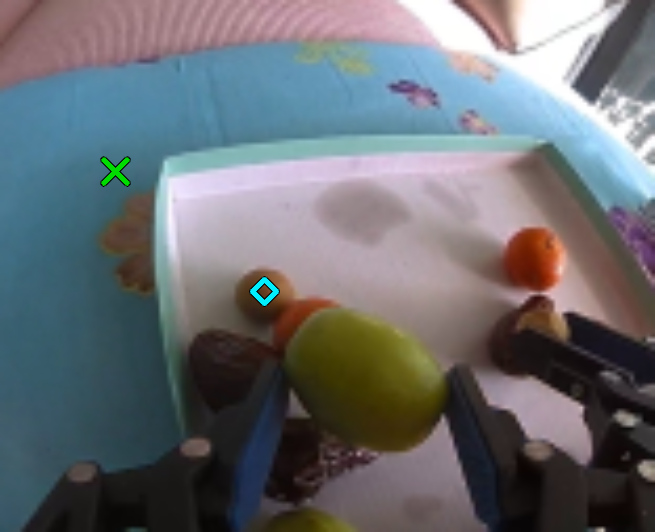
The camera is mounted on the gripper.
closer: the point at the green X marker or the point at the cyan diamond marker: the point at the cyan diamond marker
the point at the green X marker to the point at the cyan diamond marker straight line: 13.9 cm
